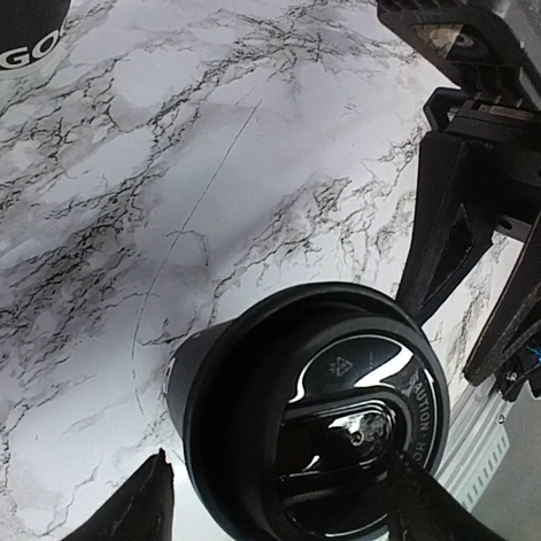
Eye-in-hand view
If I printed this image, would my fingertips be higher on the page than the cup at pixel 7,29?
no
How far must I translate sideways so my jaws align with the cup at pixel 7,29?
13.0 cm to the left
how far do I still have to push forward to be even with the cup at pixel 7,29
10.3 cm
